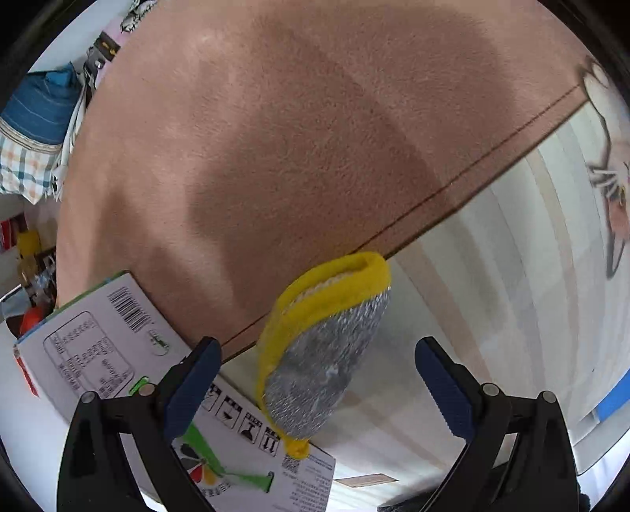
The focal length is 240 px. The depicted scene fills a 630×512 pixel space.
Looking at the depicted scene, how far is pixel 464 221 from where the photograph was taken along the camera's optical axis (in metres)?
0.075

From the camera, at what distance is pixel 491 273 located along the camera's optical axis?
3.12 inches

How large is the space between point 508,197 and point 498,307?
0.157 ft

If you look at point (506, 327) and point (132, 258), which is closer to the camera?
point (506, 327)

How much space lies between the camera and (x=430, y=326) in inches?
3.64

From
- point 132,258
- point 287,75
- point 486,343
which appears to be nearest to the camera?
point 287,75

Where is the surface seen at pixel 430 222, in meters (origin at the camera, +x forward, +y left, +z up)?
(0.081, -0.042, 0.017)

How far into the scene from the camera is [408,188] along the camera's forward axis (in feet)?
0.264

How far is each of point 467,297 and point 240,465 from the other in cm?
18.9

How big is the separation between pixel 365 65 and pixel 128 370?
0.209m

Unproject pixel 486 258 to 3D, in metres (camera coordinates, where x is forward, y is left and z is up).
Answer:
(0.078, -0.067, 0.004)

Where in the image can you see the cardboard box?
(99, 347)

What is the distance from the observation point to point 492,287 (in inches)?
3.18

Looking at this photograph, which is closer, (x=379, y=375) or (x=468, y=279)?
(x=468, y=279)

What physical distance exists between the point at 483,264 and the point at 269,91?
107mm

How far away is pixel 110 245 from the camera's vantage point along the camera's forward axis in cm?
11.9

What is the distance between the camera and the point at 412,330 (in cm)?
9.5

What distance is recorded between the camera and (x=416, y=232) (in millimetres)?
83
